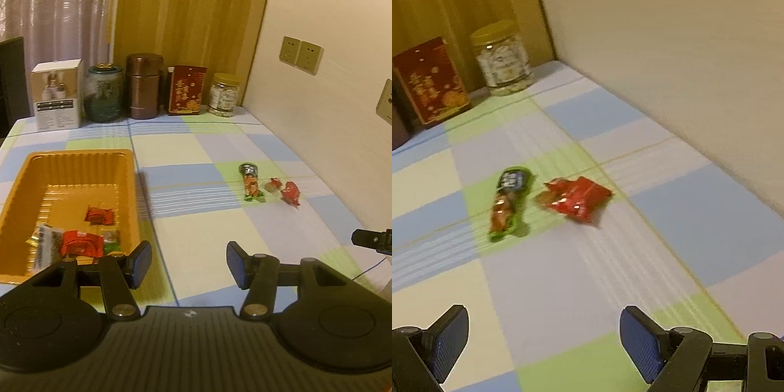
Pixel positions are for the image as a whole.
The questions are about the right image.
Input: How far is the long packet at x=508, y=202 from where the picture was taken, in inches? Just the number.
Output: 16.4
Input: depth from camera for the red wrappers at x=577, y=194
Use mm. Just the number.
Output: 383
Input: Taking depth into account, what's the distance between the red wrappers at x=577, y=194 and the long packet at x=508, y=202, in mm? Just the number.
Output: 82
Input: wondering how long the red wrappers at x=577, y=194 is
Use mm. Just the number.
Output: 72
